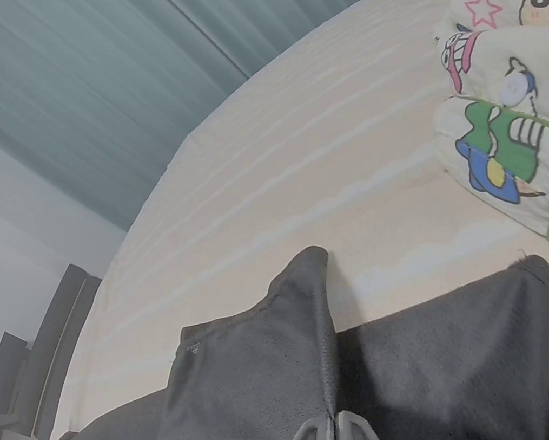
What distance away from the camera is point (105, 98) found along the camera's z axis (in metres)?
1.560

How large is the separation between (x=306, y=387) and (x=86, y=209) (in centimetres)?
258.5

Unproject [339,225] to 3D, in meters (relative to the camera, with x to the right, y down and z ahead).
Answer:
(0.043, 0.003, 0.181)

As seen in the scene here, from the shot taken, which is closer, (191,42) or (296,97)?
(296,97)

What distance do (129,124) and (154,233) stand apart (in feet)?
4.687

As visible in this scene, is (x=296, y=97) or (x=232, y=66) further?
(x=232, y=66)

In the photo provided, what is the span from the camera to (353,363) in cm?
10.5

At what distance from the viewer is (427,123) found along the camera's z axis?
0.182m

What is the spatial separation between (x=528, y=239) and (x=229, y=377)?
0.165 m

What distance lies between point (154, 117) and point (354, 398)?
184.8 cm

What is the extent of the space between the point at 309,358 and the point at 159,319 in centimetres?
24.3

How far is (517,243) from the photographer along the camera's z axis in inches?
3.57

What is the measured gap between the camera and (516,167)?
0.082 metres

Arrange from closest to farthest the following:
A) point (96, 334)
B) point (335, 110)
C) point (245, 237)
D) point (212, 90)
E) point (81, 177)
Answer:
1. point (245, 237)
2. point (335, 110)
3. point (96, 334)
4. point (212, 90)
5. point (81, 177)

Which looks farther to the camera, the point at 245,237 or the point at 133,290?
the point at 133,290

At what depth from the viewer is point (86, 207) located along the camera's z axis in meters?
2.165

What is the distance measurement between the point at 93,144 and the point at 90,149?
0.172 ft

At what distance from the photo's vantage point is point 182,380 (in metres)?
0.164

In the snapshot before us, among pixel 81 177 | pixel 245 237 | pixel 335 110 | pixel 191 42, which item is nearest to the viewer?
pixel 245 237

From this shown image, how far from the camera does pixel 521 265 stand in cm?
7.6

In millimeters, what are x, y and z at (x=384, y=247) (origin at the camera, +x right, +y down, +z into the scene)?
(59, 14, 143)

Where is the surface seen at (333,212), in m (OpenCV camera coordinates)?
(0.041, -0.006, 0.194)

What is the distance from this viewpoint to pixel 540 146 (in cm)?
7.0
